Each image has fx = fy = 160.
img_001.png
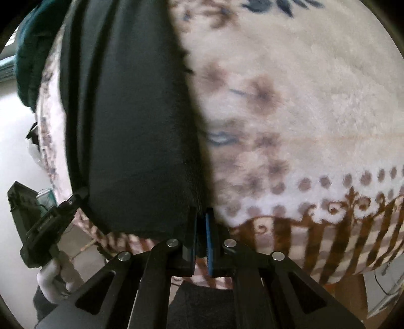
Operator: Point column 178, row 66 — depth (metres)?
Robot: 0.110
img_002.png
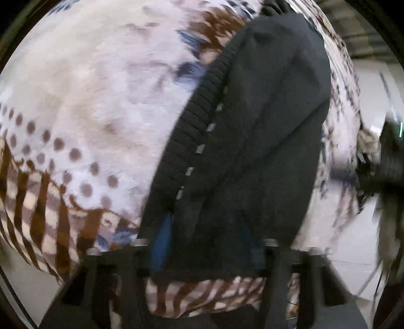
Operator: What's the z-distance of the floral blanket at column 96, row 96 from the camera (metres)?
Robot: 0.091
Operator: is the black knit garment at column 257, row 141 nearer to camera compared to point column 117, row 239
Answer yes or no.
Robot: no
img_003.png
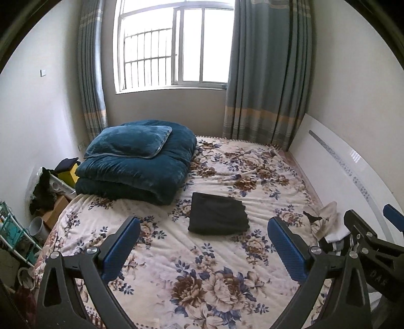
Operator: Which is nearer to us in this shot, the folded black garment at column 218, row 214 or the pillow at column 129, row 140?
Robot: folded black garment
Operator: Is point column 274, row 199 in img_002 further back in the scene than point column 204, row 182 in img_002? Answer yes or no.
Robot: yes
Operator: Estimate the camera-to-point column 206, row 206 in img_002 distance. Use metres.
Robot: 0.153
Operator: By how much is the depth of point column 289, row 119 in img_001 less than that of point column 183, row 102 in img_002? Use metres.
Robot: 0.031
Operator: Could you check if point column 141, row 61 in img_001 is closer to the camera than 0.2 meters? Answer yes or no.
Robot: yes
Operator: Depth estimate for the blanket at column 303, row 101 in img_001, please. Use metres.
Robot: 0.089
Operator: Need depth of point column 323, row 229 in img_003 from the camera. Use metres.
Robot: 0.657
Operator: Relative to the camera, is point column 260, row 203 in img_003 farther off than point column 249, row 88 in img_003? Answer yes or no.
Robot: no
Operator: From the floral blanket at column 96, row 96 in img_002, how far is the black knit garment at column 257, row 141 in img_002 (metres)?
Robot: 0.165
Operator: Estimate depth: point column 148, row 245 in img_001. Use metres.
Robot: 0.210
